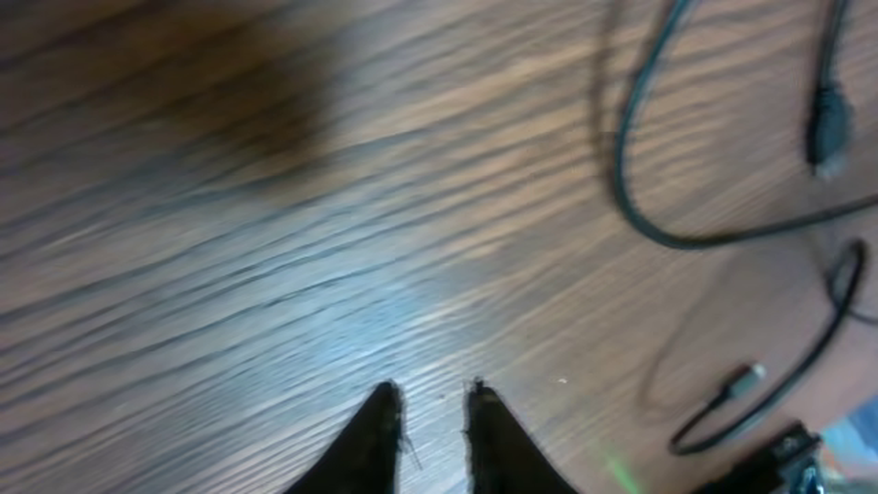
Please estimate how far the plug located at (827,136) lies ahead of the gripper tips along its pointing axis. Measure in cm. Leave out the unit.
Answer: 11.5
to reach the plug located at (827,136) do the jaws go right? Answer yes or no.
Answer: Yes
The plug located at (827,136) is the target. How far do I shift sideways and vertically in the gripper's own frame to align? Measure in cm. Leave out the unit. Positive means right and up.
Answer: [16.2, 3.3]
